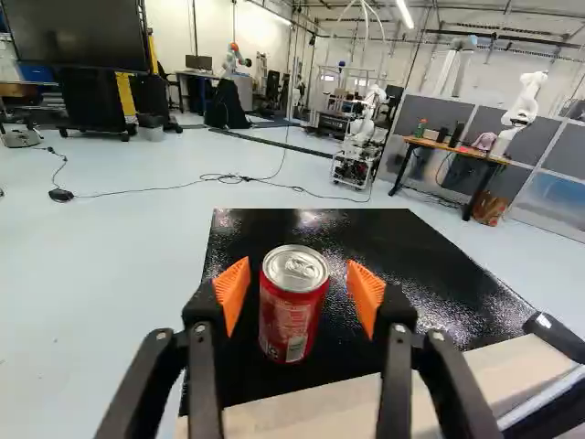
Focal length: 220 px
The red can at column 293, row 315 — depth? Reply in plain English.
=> Maybe 0.21 m.
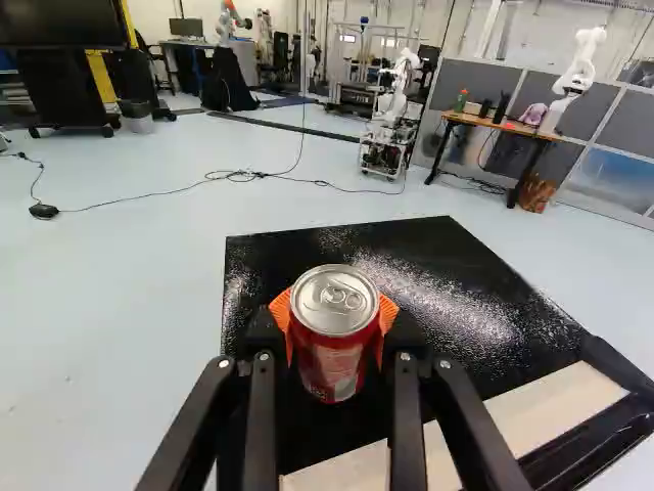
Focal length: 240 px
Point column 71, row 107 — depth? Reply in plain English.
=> Maybe 2.77 m.
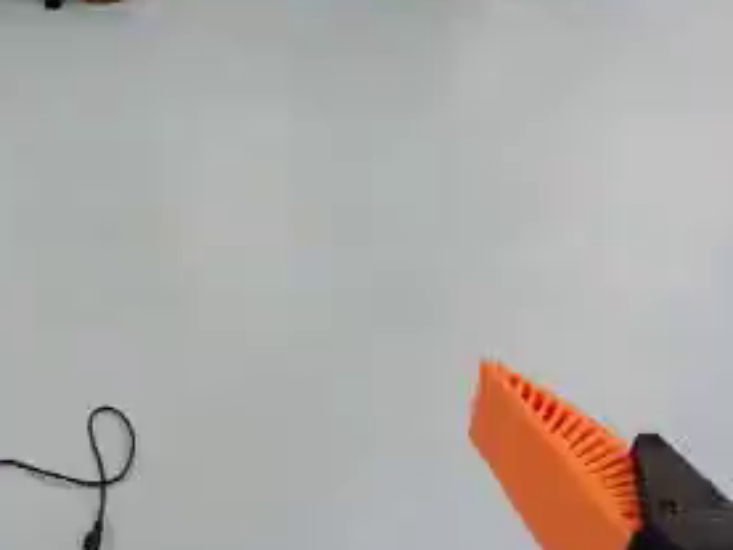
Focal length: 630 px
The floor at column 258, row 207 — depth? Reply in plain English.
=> Maybe 1.80 m.
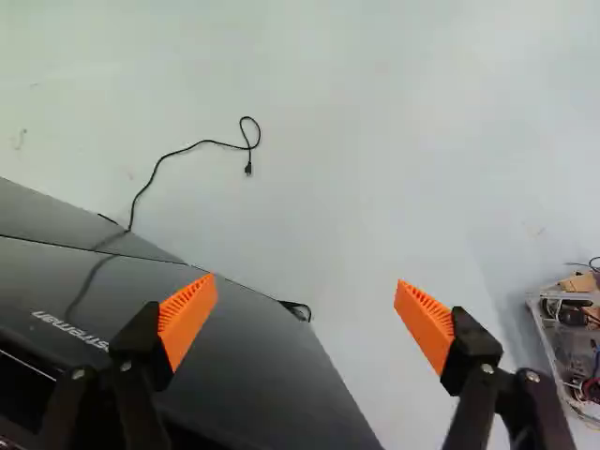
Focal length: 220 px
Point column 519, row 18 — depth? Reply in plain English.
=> Maybe 1.38 m.
